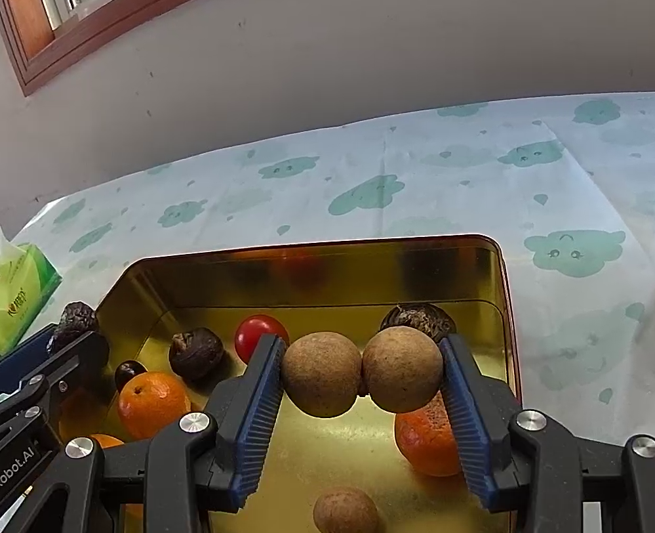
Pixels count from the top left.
Comparing pixel column 319, row 314 and pixel column 40, row 104, the more distant object is pixel column 40, row 104.
The range from the camera to pixel column 509, row 121 is 37 centimetres.
Pixel column 388, row 68 lies at roughly 51 centimetres from the camera.
Out of pixel column 68, row 69 and pixel column 61, row 165, the one further from the camera is pixel column 61, row 165.
The depth of pixel column 566, row 40 is 41 centimetres.
The distance from pixel column 68, row 69 to pixel column 61, row 165 is 24 centimetres.
